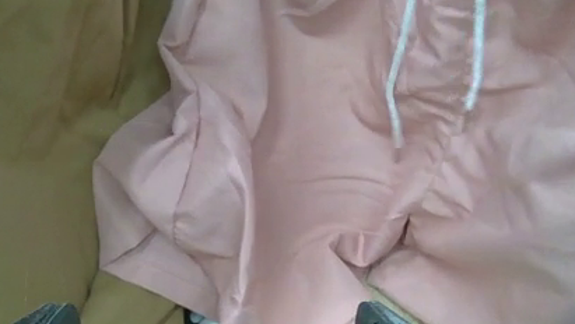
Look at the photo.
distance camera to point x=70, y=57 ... 35.5 cm.
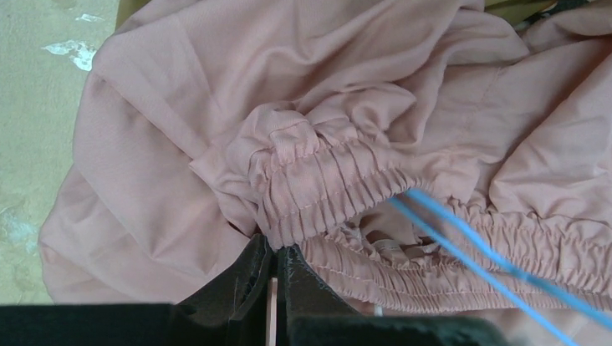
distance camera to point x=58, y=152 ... 22.2 cm.
